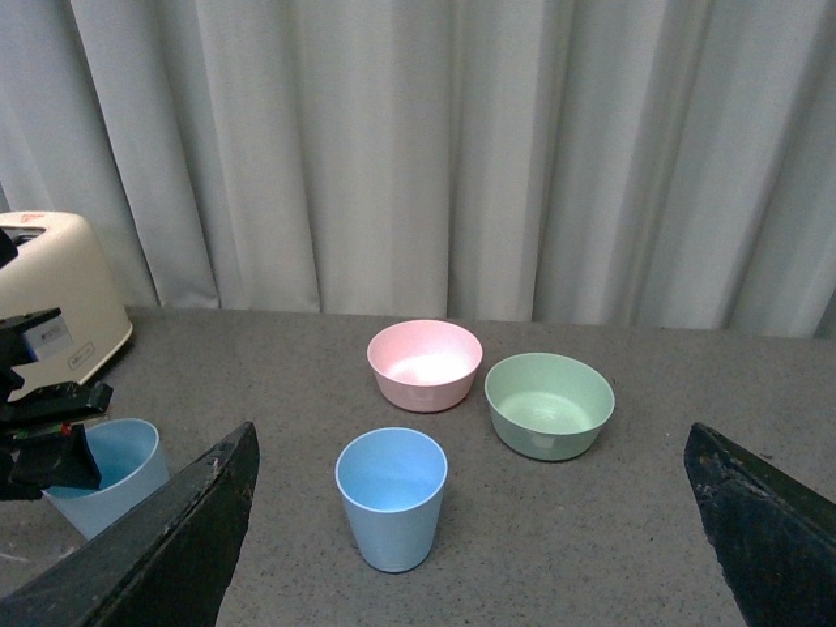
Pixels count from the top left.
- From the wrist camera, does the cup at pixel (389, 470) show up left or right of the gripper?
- left
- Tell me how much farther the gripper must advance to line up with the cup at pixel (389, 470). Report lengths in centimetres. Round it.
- 22 centimetres
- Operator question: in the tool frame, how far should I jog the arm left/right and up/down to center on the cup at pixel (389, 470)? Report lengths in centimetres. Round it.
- left by 3 centimetres and down by 24 centimetres
